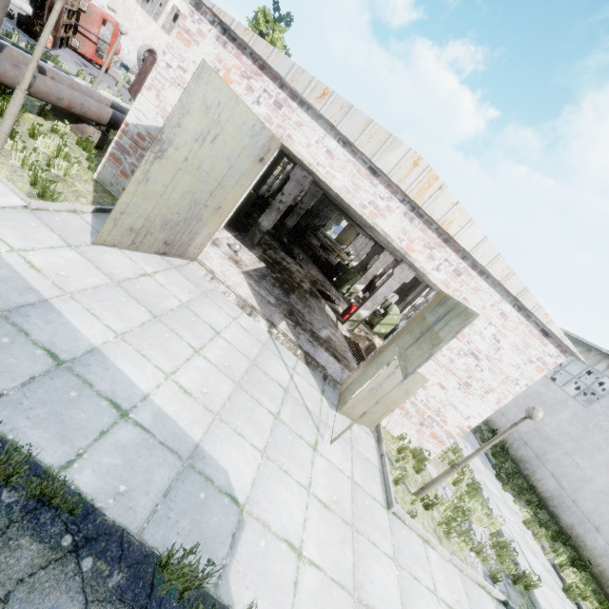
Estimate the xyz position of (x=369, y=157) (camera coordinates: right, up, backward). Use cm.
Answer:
(152, 342, -708)

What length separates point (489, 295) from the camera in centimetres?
776

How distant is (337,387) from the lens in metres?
8.82

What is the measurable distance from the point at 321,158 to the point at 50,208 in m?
5.83

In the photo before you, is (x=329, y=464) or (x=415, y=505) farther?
(x=415, y=505)

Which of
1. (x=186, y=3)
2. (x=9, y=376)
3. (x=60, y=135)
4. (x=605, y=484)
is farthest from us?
(x=186, y=3)

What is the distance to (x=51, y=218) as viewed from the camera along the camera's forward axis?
583 cm

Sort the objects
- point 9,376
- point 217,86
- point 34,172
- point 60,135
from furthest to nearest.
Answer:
point 60,135 > point 34,172 > point 217,86 > point 9,376

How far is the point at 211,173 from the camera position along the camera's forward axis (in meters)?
6.65

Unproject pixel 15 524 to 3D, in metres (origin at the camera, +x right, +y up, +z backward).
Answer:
(-2.42, -1.85, -2.55)

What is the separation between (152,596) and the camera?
2.80m

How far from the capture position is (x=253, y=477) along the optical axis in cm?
455

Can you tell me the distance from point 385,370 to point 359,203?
4139mm

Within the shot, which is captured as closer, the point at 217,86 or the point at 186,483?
the point at 186,483

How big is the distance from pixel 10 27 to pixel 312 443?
22.0 metres

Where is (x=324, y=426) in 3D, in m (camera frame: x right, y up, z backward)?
(0.44, -2.77, -6.89)

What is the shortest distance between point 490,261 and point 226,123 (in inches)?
261

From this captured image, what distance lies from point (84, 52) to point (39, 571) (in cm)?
2821

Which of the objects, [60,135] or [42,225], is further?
[60,135]

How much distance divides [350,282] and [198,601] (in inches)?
689

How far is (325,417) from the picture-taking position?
7.26 m

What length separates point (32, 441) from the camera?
3.06 meters

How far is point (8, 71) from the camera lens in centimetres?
671
